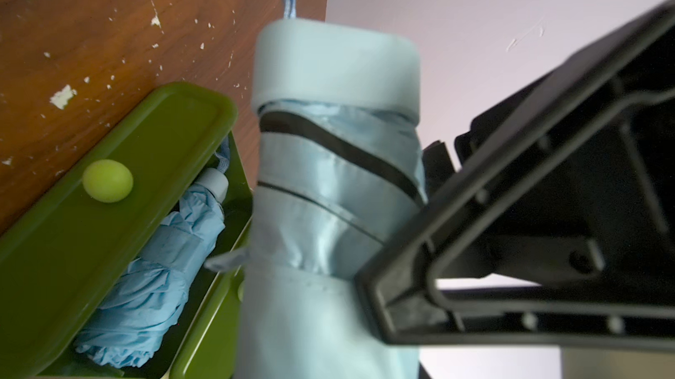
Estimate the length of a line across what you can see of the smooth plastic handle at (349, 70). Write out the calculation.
Physical span ≈ 4.3 cm
Edge pixels: (254, 61), (420, 77)
Span in the image = √((420 − 254)² + (77 − 61)²) = 167 px
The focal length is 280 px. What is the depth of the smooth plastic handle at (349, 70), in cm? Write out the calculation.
Depth = focal length × physical span ÷ span in the image = 280 × 4.3 ÷ 167 = 7.2 cm
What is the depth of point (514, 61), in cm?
50.2
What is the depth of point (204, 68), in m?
0.293
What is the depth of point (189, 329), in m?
0.259
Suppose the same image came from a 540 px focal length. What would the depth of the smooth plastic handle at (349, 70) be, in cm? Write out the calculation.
Depth = focal length × physical span ÷ span in the image = 540 × 4.3 ÷ 167 = 13.9 cm
